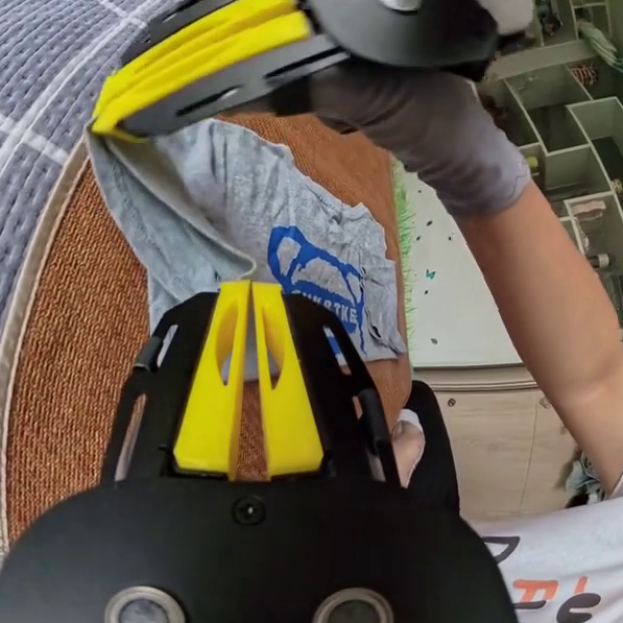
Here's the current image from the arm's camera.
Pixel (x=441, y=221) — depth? The camera is 2721 millimeters from pixel (x=441, y=221).
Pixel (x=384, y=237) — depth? The camera is 1004 millimeters from pixel (x=384, y=237).
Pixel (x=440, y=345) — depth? The camera is 2546 millimeters from pixel (x=440, y=345).
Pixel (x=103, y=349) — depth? The camera is 260 millimeters from pixel (x=103, y=349).
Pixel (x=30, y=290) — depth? The camera is 194 millimeters from pixel (x=30, y=290).
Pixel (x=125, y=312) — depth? The camera is 287 millimeters from pixel (x=125, y=312).
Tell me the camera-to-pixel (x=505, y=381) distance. Approximately 2186 millimeters.
